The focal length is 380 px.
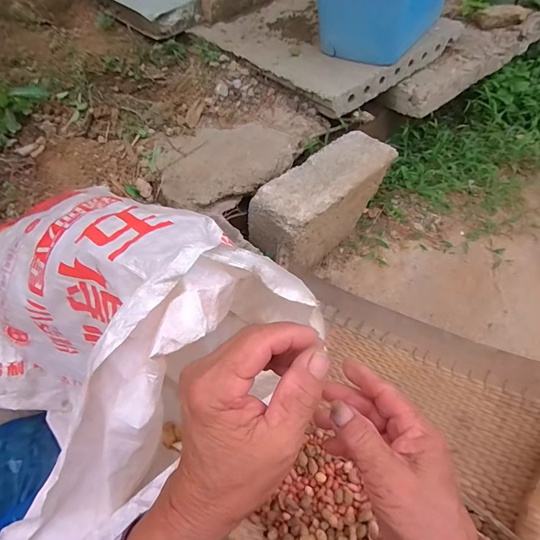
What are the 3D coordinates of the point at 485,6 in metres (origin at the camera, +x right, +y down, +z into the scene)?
(0.626, -0.765, 1.093)

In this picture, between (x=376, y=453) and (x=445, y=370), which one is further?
(x=445, y=370)

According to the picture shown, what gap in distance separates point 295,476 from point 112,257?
1.392 ft

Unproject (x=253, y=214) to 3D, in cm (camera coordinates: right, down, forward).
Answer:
(-3.5, -11.9, 80.0)

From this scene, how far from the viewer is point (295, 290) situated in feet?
1.185

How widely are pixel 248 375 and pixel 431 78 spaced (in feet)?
3.422

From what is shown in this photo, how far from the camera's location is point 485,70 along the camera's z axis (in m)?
1.056

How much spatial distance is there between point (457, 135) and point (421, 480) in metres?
1.104

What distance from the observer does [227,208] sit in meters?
0.813

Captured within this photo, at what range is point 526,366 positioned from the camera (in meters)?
0.555

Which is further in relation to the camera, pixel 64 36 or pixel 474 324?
pixel 64 36

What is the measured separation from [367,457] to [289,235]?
1.803 ft

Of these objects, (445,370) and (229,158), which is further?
(229,158)

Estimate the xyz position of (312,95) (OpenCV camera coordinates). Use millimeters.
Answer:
(102, -418, 904)

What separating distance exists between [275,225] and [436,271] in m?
0.420

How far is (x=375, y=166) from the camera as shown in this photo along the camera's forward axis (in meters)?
0.856

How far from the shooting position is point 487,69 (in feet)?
3.486

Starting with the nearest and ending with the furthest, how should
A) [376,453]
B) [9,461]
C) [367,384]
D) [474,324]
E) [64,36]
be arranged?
[376,453] → [367,384] → [9,461] → [474,324] → [64,36]

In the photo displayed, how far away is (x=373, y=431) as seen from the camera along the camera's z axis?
246 millimetres

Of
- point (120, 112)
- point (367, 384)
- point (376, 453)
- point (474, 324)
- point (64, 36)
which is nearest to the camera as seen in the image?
point (376, 453)

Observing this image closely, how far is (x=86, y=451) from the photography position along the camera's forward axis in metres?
0.346

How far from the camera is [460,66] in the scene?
992 millimetres

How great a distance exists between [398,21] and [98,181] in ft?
2.471
